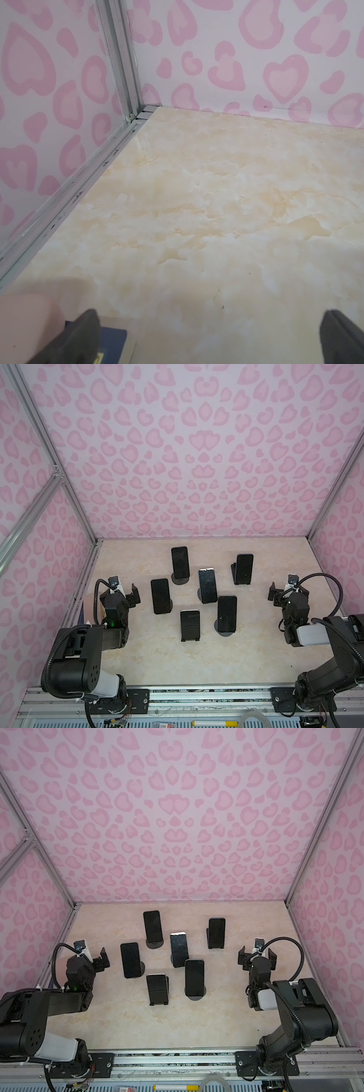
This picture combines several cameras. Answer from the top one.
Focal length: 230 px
nearer item, pixel <283, 103> vs pixel <9, 108> ... pixel <9, 108>
depth at pixel <81, 0> ... 37.4 cm
pixel <65, 17> depth estimate ... 35.4 cm
